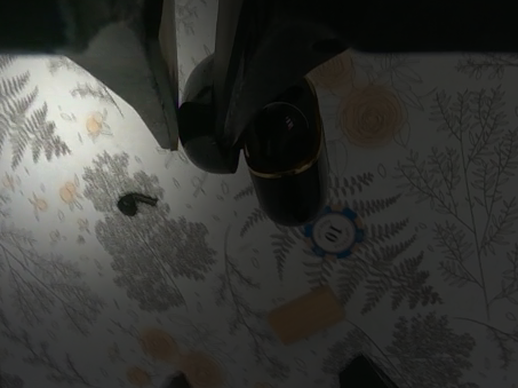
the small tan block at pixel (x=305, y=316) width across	1in.
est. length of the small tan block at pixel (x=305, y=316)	2in.
